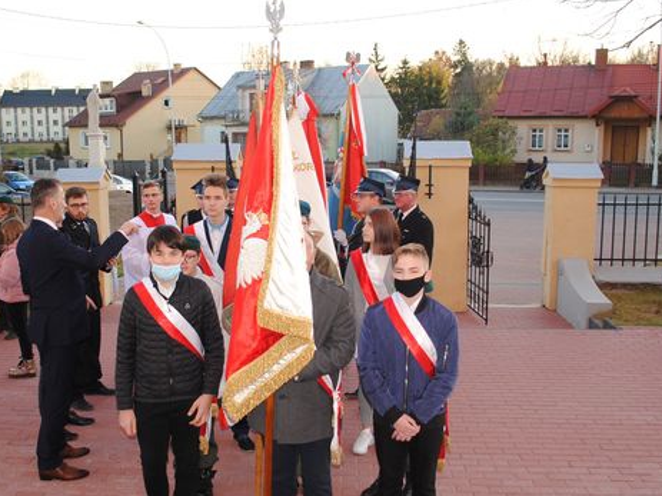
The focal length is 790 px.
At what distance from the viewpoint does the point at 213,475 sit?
5580mm

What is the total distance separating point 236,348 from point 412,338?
3.14ft

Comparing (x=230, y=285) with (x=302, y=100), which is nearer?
(x=230, y=285)

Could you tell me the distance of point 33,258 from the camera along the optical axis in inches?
210

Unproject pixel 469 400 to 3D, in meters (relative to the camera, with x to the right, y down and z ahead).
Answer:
(1.29, 1.43, 7.42)

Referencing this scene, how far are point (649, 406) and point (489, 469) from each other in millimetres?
2217

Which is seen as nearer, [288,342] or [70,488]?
[288,342]

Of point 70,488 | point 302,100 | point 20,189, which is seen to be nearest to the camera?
point 70,488

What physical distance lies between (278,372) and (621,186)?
40250 mm

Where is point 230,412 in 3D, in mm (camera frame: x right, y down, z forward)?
(-528, 868, 4139)

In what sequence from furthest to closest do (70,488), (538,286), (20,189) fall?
(20,189) → (538,286) → (70,488)

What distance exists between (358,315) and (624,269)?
851cm

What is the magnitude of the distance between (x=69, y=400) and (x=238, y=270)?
76.6 inches

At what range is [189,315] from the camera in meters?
4.44

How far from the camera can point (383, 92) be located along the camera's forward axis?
55.5 m

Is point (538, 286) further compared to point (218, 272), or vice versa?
point (538, 286)

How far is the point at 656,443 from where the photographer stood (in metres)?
6.41

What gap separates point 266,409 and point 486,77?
221ft

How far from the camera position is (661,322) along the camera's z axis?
10.7 metres

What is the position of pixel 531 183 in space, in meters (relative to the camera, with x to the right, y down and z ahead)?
(10.29, -3.31, 41.24)

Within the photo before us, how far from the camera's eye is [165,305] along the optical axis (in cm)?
440

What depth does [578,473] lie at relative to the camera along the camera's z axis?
581cm

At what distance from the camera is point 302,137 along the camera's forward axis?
20.5 feet
